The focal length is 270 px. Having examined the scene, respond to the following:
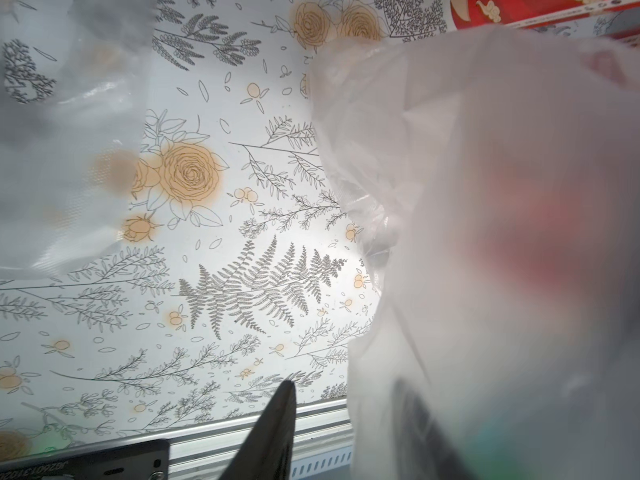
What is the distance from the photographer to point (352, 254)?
294 mm

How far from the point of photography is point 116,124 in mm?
193

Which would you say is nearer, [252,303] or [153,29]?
[153,29]

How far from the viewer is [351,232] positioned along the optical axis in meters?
0.284

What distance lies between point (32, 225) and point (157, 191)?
3.04 inches

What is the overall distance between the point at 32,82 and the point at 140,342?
189 millimetres

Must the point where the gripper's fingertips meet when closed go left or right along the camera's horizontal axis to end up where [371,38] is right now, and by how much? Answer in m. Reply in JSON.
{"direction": "right", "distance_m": 0.036}

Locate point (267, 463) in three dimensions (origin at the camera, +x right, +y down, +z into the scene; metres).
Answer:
(-0.012, 0.048, 0.064)

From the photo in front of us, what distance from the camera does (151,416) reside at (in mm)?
281

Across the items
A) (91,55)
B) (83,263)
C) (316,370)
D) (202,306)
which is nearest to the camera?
(91,55)

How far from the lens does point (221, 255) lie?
0.814 feet

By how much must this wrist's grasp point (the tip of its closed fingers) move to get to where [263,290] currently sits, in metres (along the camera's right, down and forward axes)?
(-0.063, -0.003, 0.178)

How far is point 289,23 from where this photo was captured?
0.671 ft

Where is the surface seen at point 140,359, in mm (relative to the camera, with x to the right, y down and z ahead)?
(-160, 101, 257)

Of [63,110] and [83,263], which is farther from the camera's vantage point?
[83,263]

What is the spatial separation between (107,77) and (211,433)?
326 mm

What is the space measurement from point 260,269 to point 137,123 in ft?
0.463

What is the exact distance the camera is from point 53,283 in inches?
8.48

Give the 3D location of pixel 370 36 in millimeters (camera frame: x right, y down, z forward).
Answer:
(44, -161, 224)

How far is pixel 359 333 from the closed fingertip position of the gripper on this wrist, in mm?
253

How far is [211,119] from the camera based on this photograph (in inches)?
8.27

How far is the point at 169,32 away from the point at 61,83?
0.235 ft

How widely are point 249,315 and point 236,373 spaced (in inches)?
2.64

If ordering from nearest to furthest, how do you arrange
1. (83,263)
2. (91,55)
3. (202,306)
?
(91,55) → (83,263) → (202,306)

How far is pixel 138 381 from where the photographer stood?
264mm

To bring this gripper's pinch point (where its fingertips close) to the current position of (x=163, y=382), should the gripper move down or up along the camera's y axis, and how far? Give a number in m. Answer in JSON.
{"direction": "down", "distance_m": 0.078}

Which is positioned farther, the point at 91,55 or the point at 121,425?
the point at 121,425
